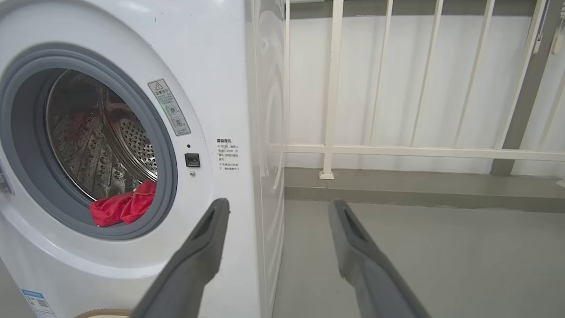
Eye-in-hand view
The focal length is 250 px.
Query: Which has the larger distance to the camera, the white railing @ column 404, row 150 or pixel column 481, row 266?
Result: The white railing @ column 404, row 150
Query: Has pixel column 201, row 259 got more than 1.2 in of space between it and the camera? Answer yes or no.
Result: Yes
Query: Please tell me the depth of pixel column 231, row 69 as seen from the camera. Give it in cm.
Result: 30.4 cm
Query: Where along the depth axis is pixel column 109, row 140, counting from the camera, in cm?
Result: 70.5 cm
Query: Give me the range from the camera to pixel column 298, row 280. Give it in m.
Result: 0.716 m
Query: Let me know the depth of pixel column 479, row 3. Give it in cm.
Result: 99.6 cm
